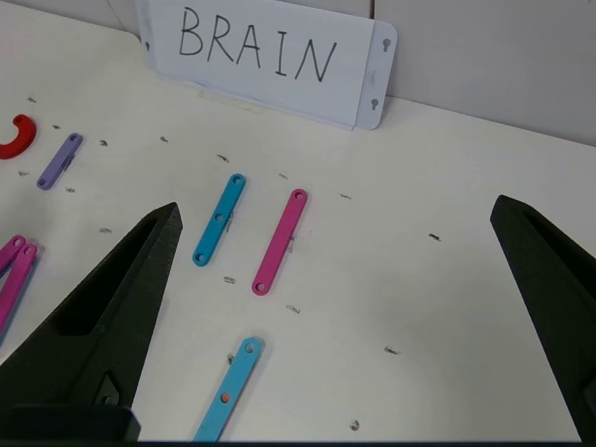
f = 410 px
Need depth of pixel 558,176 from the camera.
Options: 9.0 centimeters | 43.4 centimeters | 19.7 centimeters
43.4 centimeters
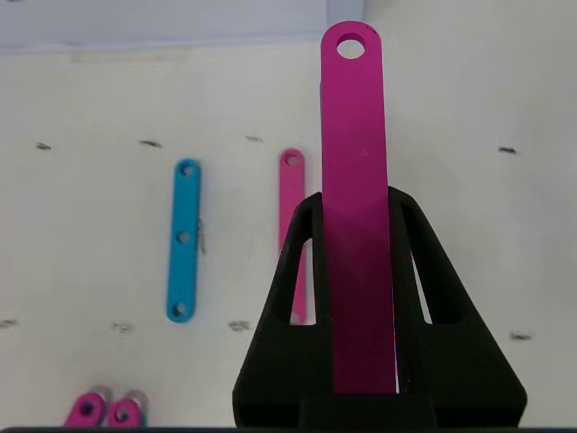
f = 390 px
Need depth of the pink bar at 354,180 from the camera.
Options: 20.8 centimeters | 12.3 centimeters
12.3 centimeters
